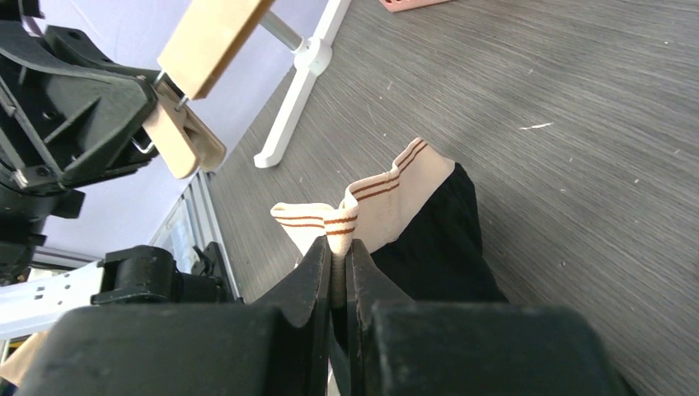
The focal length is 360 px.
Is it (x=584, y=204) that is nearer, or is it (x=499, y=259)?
(x=584, y=204)

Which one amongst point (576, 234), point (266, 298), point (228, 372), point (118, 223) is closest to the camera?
point (228, 372)

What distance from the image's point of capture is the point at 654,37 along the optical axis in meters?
0.255

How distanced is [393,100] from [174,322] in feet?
1.345

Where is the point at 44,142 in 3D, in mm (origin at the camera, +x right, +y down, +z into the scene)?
(-170, -34, 198)

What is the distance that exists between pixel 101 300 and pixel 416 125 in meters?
0.394

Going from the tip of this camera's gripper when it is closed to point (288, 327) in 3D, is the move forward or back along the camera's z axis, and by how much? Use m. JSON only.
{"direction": "back", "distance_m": 0.109}

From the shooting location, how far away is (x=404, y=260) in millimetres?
196

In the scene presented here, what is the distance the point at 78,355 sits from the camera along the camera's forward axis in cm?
3.1

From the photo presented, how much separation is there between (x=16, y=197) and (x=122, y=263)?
180 millimetres

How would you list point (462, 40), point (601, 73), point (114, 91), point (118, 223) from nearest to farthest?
point (114, 91)
point (601, 73)
point (462, 40)
point (118, 223)

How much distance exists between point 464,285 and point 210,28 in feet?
0.657

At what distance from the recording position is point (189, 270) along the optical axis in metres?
0.604

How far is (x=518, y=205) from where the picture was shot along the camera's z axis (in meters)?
0.280

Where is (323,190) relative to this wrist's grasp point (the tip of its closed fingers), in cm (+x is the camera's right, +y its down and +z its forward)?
(-2.4, -3.2, 29.5)

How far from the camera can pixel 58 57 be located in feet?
0.740

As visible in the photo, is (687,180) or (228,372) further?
(687,180)

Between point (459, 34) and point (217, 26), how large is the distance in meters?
0.300

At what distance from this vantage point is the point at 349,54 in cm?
50.6

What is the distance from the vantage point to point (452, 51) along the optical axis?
1.244 ft

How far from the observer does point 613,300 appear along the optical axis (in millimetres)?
221

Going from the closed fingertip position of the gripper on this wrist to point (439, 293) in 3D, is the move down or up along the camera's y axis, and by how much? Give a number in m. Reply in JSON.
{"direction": "down", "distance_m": 0.035}

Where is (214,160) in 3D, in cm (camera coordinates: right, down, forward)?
(-7.3, -2.3, 19.8)

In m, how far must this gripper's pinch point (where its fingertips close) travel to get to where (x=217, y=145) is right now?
0.100

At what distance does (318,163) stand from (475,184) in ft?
0.725

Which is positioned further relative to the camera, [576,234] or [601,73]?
[601,73]

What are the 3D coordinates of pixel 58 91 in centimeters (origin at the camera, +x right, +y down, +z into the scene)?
(-16.4, -6.3, 20.2)
